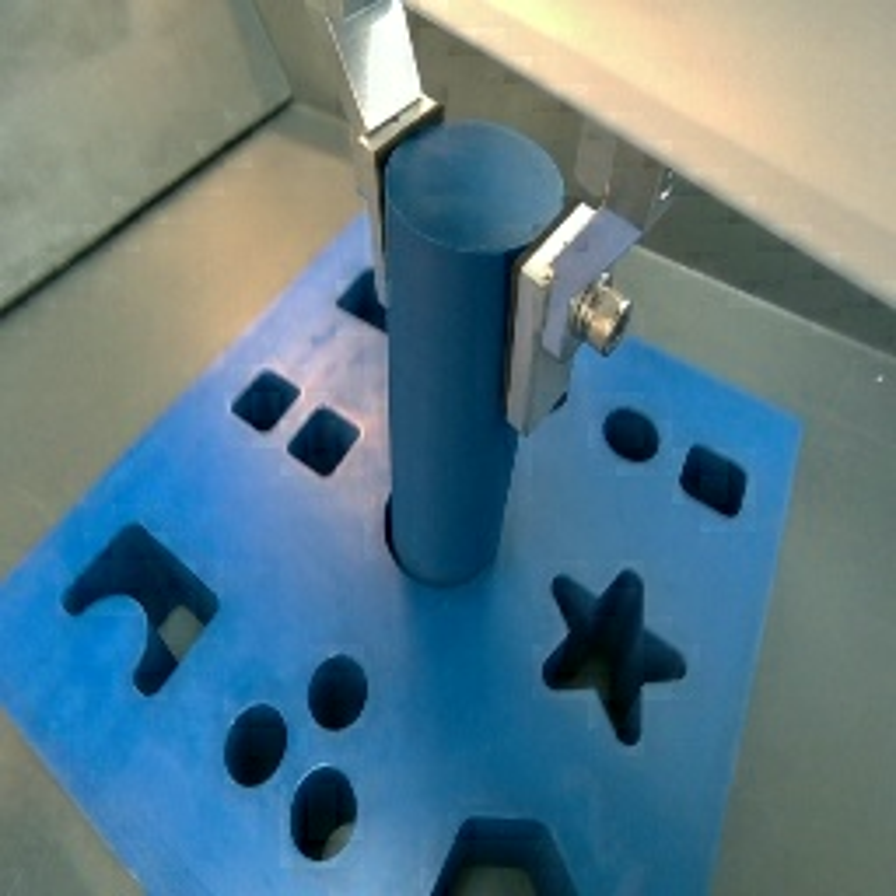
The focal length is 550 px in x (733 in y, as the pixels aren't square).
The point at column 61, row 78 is 0.06m above the tabletop.
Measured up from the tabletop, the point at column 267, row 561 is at 0.05m.
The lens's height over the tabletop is 0.22m.
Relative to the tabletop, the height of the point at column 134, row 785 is 0.05m.
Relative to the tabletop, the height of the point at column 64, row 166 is 0.03m.
